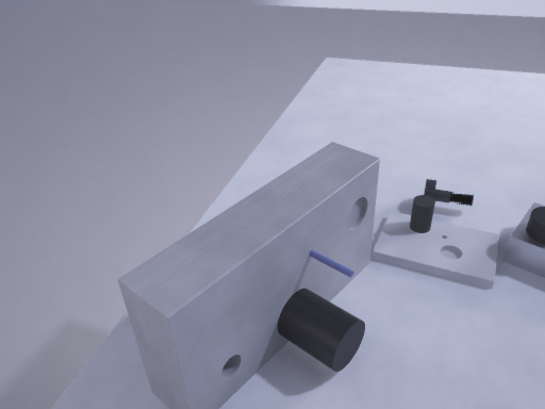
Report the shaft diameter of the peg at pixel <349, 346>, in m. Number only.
0.038

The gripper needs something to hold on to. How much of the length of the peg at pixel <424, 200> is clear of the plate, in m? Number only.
0.029

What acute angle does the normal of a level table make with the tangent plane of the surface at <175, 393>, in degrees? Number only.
0

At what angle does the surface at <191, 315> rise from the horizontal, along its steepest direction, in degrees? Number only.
90

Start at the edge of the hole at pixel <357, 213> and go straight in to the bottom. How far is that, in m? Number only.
0.004

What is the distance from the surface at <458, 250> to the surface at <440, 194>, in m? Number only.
0.070

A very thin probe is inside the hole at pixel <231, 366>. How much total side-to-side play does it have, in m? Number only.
0.017

